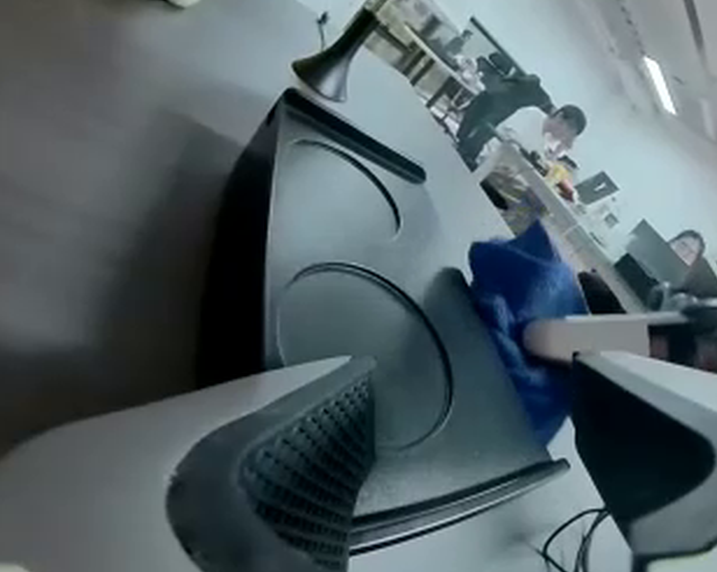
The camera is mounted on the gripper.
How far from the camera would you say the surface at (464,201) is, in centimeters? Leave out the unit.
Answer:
56.8
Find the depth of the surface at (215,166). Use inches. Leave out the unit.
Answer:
10.6
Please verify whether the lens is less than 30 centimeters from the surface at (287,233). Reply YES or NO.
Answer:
YES
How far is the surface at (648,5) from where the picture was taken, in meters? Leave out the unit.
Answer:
1.817
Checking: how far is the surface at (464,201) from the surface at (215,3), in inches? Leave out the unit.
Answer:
20.1
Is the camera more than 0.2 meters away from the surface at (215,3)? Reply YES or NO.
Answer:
YES
